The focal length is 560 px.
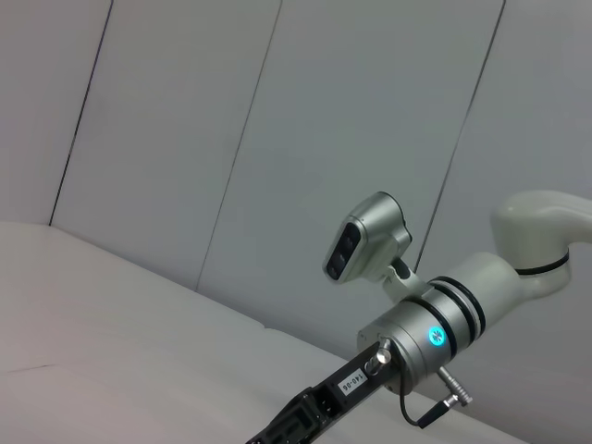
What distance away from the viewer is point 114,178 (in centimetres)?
120.9

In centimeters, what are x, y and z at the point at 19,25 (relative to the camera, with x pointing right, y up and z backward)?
(-50.5, 37.6, -106.4)

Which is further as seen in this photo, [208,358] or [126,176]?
[126,176]

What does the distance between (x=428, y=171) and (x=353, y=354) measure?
33.7cm

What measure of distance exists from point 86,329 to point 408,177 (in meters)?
0.557

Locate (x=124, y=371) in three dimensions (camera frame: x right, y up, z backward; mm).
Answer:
(-179, -158, -615)

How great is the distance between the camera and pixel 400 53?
3.187ft

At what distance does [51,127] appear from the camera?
1190mm

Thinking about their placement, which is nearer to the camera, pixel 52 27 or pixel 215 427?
pixel 215 427

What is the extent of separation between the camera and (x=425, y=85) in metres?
0.949

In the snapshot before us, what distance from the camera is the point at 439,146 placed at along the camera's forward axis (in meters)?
0.934

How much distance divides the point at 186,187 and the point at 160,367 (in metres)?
0.542

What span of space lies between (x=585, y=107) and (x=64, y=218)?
103.2 centimetres

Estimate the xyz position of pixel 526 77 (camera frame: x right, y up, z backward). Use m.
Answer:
(0.368, 0.232, -0.885)

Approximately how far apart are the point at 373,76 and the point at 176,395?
648 mm

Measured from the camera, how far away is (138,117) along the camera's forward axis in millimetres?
1193

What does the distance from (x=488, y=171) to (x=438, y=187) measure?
8.0cm

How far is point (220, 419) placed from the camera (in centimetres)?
57.0

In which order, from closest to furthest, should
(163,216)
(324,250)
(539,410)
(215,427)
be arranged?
(215,427) → (539,410) → (324,250) → (163,216)

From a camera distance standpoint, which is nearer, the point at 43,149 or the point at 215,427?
the point at 215,427

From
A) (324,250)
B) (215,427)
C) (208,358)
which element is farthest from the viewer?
(324,250)

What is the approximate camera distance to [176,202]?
1.145 meters

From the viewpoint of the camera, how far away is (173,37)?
116.7 centimetres
